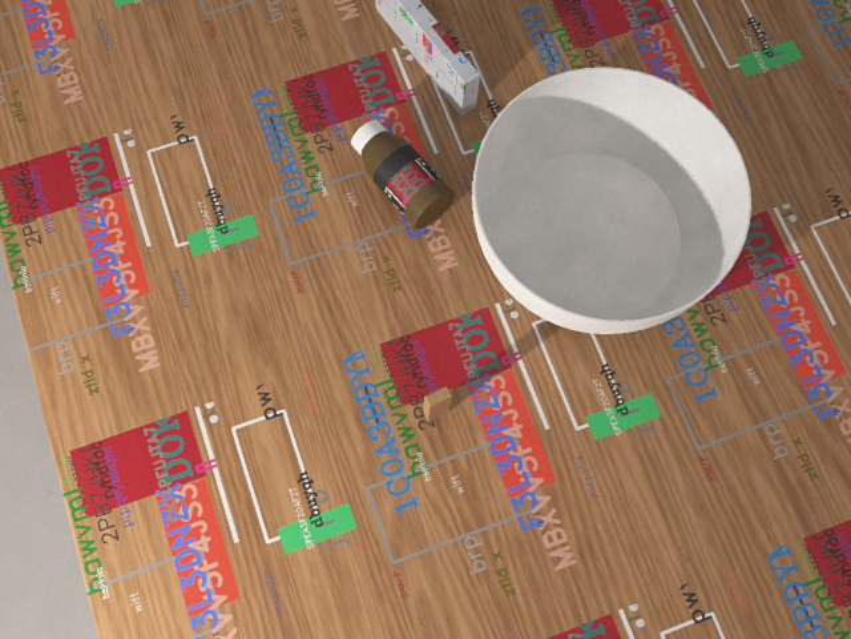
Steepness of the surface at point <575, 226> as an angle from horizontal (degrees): 0 degrees
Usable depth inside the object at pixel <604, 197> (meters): 0.091 m
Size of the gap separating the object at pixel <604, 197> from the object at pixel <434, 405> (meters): 0.087 m
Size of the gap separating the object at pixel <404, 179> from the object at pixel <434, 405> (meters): 0.144 m
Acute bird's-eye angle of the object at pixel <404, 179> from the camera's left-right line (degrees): 50 degrees
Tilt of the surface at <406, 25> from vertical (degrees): 0 degrees
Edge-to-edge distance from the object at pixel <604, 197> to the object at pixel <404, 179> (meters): 0.023 m
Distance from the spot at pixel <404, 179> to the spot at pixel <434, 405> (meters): 0.191 m
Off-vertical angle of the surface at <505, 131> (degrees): 9 degrees
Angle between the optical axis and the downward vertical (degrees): 17 degrees
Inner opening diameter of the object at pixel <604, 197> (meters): 0.205 m
